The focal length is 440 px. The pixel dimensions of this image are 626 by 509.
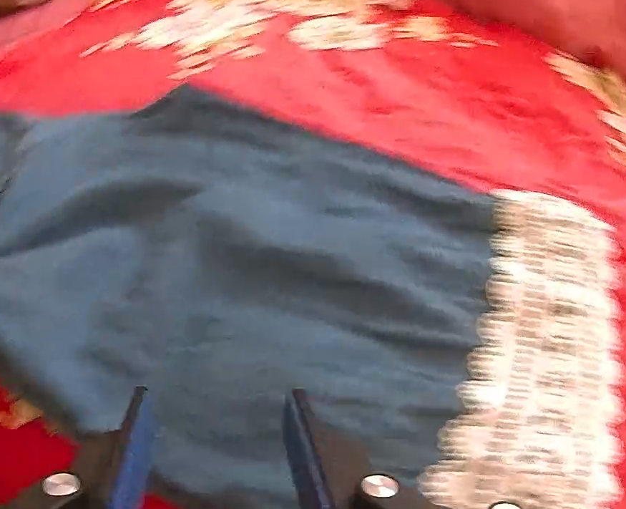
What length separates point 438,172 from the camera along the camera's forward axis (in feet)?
0.926

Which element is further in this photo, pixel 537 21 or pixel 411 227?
pixel 537 21

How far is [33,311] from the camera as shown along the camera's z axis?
0.171 m

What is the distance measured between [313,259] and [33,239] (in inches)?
5.94

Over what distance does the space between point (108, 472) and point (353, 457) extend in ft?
0.170

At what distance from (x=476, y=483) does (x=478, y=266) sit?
10.3cm

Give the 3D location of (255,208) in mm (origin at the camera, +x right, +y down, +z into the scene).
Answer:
(-29, -24, 225)

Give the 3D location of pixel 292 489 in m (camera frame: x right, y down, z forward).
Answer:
(-0.004, 0.077, 0.131)

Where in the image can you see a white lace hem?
[546, 367]

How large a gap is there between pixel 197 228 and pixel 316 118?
0.160 metres

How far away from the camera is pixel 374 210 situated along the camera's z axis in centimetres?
23.3

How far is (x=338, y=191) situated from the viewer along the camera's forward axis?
24.6 cm

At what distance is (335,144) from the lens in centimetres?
27.3

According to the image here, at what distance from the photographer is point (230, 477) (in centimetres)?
13.3

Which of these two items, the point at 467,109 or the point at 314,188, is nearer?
the point at 314,188

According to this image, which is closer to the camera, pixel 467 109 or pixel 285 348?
pixel 285 348

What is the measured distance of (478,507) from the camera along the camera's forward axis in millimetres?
122

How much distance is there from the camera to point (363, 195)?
9.59 inches
